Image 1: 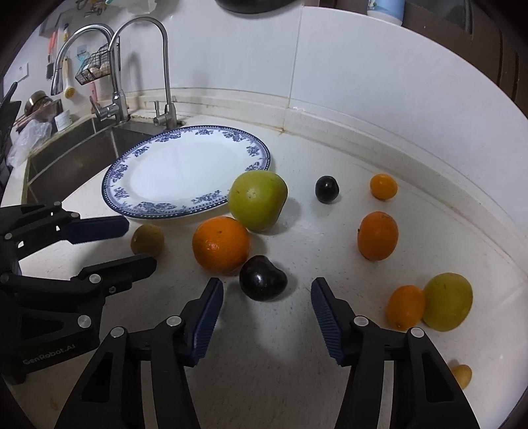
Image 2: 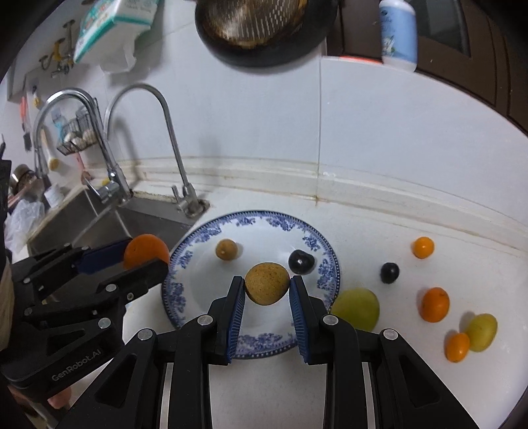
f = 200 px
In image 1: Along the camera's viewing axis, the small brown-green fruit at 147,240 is 13.1 centimeters out.
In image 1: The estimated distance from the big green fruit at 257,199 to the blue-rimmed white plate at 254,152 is 13.2 centimeters.
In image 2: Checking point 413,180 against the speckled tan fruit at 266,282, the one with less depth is the speckled tan fruit at 266,282.
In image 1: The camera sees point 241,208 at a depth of 14.9 centimeters.
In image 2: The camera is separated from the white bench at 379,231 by 28.7 centimeters.
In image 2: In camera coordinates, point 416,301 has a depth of 18.9 centimeters.
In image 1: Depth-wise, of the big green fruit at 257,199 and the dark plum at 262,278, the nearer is the dark plum.
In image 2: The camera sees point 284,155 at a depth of 34.3 centimeters.
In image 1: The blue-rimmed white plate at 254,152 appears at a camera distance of 25.0 centimeters.
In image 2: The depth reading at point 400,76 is 18.0 centimeters.
